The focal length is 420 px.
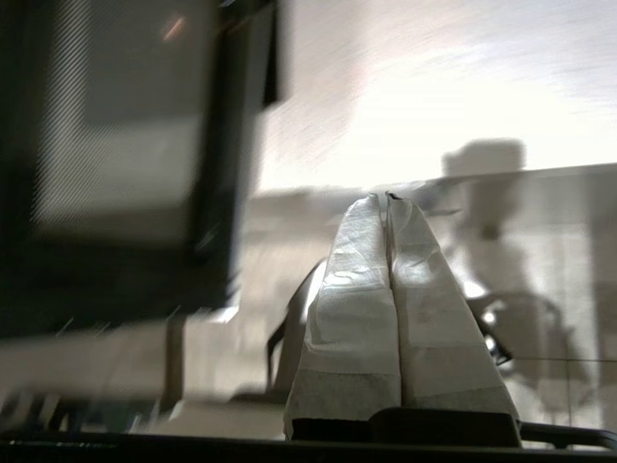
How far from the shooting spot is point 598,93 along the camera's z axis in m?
0.344

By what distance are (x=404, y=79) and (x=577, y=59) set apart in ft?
0.517

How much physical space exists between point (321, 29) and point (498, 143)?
0.226 meters

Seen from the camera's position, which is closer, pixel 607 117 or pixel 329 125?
pixel 607 117

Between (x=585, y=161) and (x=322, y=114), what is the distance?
25.9 cm

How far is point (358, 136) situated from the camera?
1.401 ft

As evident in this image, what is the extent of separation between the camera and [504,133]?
372 mm

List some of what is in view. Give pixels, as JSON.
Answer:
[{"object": "open door", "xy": [90, 160]}]

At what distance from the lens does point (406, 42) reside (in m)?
0.413

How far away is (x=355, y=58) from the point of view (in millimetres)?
432

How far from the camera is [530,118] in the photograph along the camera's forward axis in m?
0.364

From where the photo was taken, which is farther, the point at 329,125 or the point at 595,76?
the point at 329,125

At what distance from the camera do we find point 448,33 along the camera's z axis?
0.398 m

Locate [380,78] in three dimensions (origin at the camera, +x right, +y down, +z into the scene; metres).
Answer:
(0.074, -0.157, 0.421)

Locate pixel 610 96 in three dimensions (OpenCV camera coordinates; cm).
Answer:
(26.6, -11.9, 34.0)

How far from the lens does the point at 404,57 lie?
41.3 cm

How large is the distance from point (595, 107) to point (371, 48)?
0.221 m
